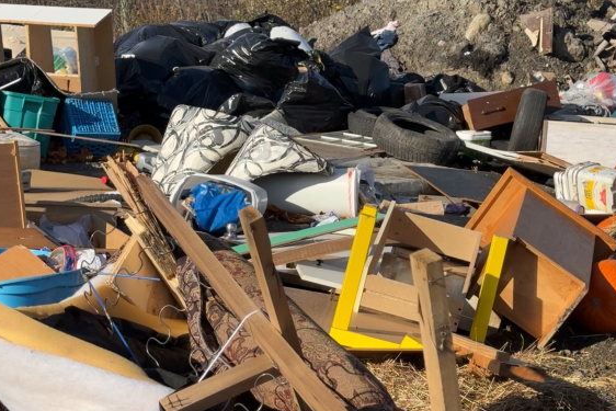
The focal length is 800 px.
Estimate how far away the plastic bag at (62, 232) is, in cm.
481.6
